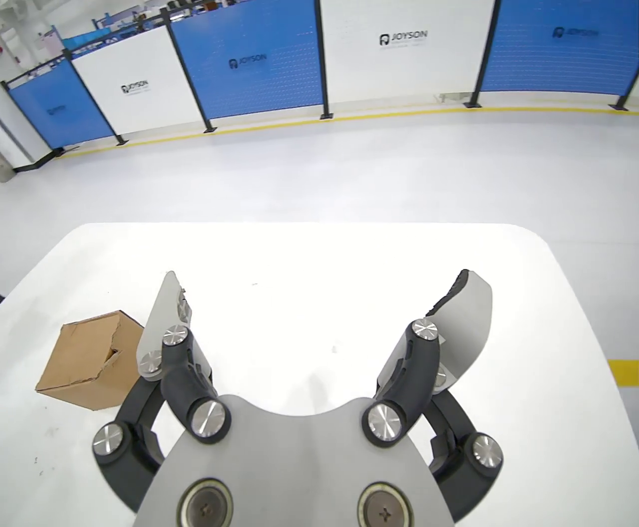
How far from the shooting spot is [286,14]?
1809 millimetres

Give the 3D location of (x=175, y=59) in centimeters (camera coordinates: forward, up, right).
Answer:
(214.1, 187.3, -115.4)

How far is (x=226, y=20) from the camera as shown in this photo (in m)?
1.87

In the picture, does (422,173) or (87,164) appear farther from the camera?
(87,164)

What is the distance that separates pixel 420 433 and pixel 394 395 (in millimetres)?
221

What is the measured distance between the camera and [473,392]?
233 millimetres

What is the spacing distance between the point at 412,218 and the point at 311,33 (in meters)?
1.84

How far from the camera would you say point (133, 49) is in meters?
2.10

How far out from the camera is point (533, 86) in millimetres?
1868

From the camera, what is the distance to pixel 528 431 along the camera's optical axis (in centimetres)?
20.0

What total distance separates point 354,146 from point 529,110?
66.75 inches

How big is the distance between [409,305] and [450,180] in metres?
1.53

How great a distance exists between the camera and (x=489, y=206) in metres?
1.28

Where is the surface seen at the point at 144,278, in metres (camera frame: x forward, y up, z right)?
(0.436, -0.035, -0.282)

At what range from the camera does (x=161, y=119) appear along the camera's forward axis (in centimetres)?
263.0

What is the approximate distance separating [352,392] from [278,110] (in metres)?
2.77

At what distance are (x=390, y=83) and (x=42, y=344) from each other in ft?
9.19

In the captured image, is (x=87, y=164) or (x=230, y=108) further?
(x=87, y=164)

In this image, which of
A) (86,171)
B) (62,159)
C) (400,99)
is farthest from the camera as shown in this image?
(62,159)

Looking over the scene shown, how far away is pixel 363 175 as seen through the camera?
166.8 centimetres

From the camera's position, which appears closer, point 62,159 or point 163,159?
point 163,159

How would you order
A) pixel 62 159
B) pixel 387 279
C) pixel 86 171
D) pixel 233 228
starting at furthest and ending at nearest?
pixel 62 159
pixel 86 171
pixel 233 228
pixel 387 279

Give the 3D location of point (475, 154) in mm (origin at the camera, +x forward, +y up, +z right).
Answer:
(1615, 753, 1262)
